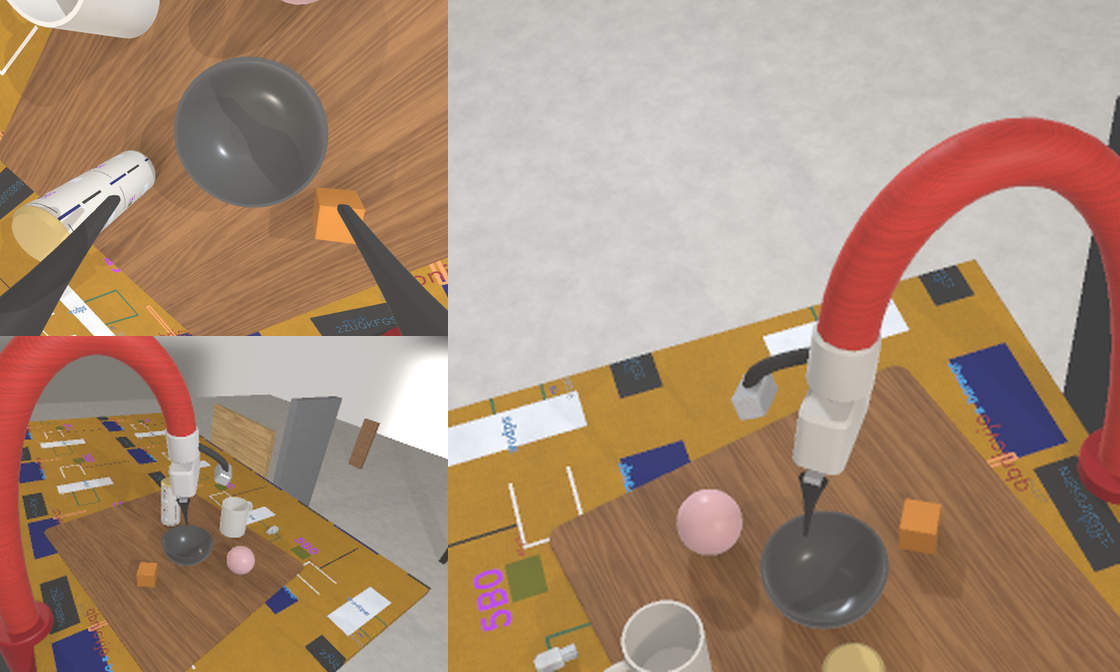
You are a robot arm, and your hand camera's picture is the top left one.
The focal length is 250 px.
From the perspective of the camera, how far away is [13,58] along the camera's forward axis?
0.941 ft

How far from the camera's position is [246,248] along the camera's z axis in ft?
1.011

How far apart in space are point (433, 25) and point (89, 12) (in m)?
0.246

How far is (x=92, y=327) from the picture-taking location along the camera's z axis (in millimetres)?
476

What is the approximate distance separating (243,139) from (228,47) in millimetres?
86

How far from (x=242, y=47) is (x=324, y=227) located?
18.0 cm

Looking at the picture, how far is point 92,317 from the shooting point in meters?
0.462

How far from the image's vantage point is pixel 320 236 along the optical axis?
0.768 feet

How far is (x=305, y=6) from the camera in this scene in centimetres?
19.9

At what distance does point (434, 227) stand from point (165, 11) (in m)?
0.328

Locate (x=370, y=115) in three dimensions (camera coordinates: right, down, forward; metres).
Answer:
(0.129, -0.047, 0.218)

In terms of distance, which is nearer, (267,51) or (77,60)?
(267,51)

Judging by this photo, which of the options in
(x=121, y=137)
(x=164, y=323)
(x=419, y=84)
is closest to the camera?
(x=419, y=84)

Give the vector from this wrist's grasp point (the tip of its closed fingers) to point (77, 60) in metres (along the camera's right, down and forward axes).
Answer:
(-0.159, -0.131, 0.159)

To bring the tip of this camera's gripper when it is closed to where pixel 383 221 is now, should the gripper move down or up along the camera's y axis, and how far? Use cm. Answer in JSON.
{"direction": "down", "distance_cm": 3.9}

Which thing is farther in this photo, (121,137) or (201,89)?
(121,137)

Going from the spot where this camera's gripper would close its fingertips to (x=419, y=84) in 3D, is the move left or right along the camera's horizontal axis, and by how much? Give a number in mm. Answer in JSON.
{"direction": "right", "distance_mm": 156}

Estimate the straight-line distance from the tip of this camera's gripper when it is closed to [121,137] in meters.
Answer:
0.226

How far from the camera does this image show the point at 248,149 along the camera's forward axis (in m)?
0.253

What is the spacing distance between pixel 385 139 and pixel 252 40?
5.81 inches

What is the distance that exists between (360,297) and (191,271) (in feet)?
0.711

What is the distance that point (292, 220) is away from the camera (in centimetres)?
27.7

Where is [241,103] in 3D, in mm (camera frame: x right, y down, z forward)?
(16, -62, 237)

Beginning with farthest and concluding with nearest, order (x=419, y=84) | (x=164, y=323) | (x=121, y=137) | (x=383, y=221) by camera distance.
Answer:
(x=164, y=323) → (x=121, y=137) → (x=383, y=221) → (x=419, y=84)

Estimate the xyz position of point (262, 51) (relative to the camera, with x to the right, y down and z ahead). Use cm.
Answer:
(3.4, -10.3, 21.9)

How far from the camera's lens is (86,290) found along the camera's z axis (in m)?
0.434

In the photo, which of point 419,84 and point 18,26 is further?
point 18,26
